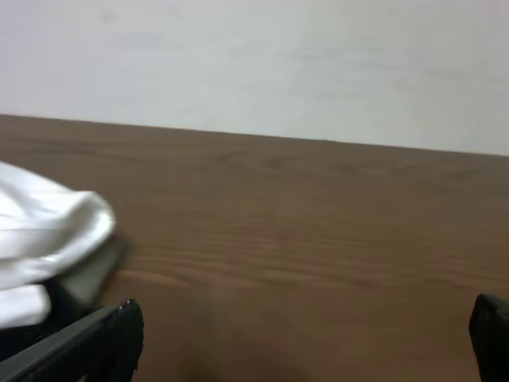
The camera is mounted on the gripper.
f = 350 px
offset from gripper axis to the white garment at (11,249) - left: 7in and down: 2in
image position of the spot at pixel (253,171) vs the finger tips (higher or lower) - higher
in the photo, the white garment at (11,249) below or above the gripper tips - above
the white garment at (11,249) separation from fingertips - 8in
